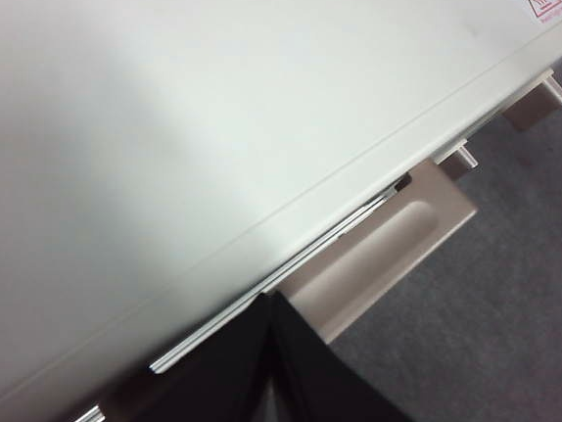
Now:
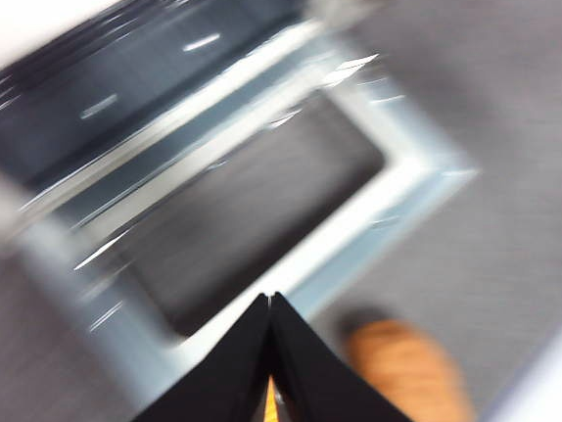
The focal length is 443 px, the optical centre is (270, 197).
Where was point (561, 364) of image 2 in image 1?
out of view
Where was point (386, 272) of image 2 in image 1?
out of view
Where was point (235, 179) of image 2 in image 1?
hidden
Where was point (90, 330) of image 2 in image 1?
out of view
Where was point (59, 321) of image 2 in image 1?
out of view
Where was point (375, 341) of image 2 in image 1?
out of view
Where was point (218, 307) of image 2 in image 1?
out of view
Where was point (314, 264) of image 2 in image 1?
out of view
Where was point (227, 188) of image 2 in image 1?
hidden
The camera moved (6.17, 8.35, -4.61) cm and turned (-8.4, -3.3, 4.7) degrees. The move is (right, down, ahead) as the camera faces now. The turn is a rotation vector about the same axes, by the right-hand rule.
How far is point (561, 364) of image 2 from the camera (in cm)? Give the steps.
Match in image 1: out of view, so can't triangulate
Depth ≈ 36.4 cm
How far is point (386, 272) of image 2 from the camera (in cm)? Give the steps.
Match in image 1: out of view, so can't triangulate
Depth ≈ 36.6 cm
